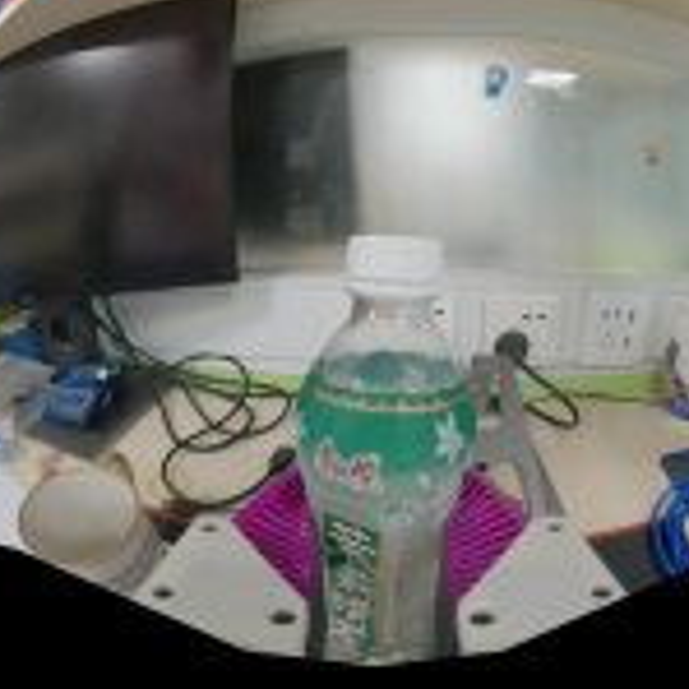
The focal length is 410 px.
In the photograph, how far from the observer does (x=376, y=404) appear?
0.313 ft

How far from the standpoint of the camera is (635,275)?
35.2 cm

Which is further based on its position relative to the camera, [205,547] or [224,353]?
[224,353]

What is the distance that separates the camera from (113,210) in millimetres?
353

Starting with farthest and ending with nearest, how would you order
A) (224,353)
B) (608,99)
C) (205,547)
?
(224,353) > (608,99) > (205,547)

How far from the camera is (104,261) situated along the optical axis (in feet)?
1.222

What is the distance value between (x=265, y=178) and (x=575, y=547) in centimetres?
44.2

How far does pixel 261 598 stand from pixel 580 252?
0.436 meters

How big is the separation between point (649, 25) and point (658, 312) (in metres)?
0.340

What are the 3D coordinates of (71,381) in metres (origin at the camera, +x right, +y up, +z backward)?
(-0.343, -0.056, -0.420)

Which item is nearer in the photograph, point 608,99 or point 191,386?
point 608,99

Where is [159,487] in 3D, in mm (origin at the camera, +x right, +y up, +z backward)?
(-172, -136, -330)

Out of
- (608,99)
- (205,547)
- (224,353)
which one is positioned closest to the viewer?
(205,547)

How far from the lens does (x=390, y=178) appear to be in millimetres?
395

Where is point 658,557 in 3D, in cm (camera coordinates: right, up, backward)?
(21.1, -15.9, -18.2)

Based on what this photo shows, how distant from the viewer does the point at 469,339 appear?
404 mm

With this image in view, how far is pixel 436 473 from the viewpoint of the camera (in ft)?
0.318

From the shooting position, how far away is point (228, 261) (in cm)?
38.8

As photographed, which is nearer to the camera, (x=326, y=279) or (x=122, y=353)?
(x=326, y=279)

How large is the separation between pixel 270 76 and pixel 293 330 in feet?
0.955

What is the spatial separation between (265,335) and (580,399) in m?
0.373

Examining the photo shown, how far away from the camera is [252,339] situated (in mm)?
469

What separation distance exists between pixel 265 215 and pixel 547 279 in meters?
0.316
